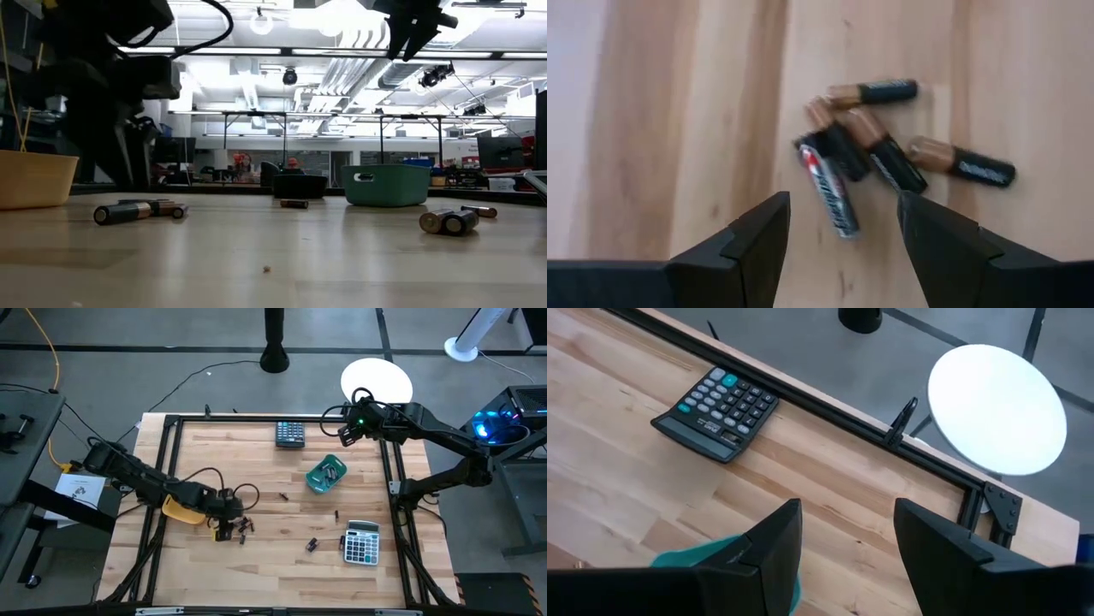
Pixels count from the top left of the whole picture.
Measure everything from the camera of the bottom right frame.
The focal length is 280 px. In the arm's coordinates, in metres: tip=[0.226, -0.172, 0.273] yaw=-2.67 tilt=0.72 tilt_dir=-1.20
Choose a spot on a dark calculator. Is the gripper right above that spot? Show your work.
Dark calculator: pixel (716, 413)
Going straight down, the gripper lands at: (814, 550)
Offset right in the image ≈ -0.144 m
Offset up in the image ≈ 0.181 m
Image right, in the arm's axes = (cos(yaw), sin(yaw)) = (cos(-2.67), sin(-2.67)) = (-0.891, -0.454)
Image up, in the arm's axes = (-sin(yaw), cos(yaw)) = (0.454, -0.891)
Move = offset right × image right + offset up × image up = -0.144 × (-0.891, -0.454) + 0.181 × (0.454, -0.891) = (0.210, -0.096) m
New position = tip + move = (0.226, -0.172) + (0.210, -0.096) = (0.436, -0.268) m
Distance to move = √(0.210² + (-0.096)²) = 0.231 m
Lined up (within 0.02 m)? 0.231 ≥ 0.02, so no
